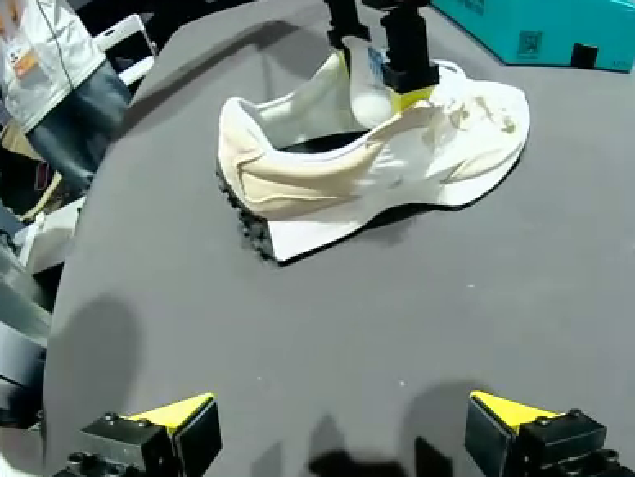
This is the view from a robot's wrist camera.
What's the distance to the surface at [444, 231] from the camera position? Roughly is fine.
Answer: 27 centimetres
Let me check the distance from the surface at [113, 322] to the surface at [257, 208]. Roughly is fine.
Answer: 18 centimetres
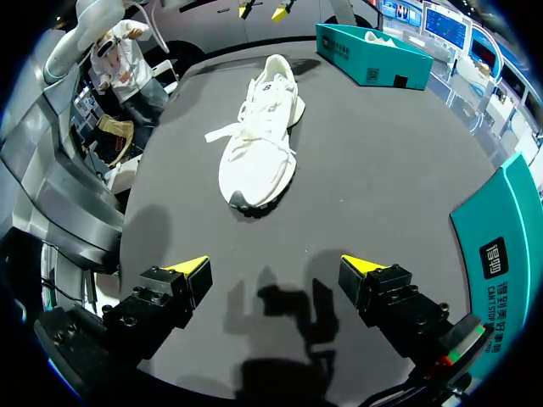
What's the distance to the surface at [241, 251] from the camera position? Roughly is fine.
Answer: 23 centimetres
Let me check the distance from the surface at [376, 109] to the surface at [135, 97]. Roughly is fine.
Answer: 160 centimetres
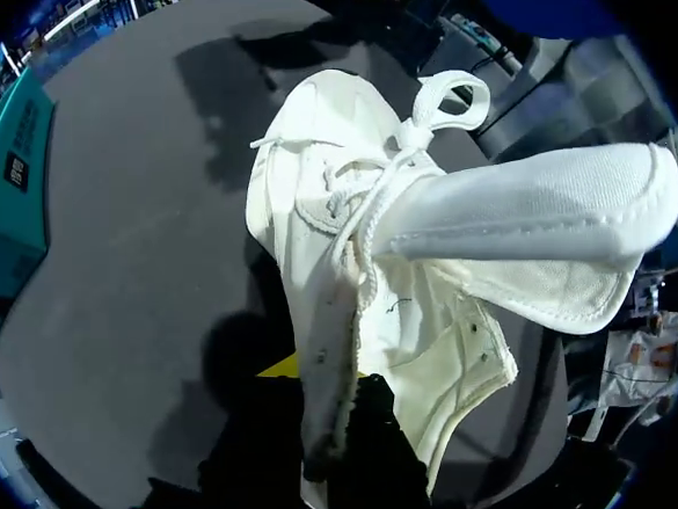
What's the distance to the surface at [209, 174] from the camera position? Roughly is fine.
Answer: 21 centimetres
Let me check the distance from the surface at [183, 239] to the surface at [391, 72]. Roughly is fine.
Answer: 39 centimetres
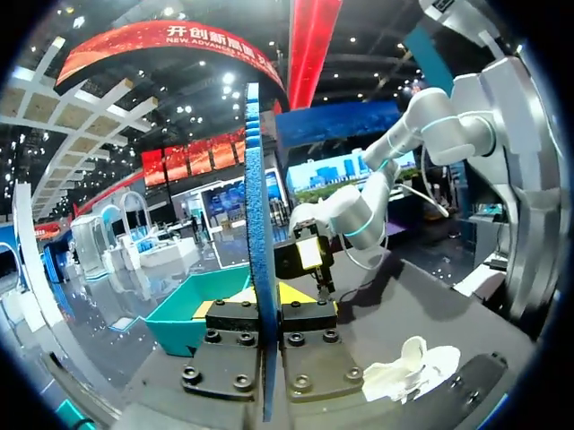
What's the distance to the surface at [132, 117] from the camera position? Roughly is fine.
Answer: 372 centimetres
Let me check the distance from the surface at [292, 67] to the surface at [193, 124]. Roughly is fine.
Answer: 387 centimetres
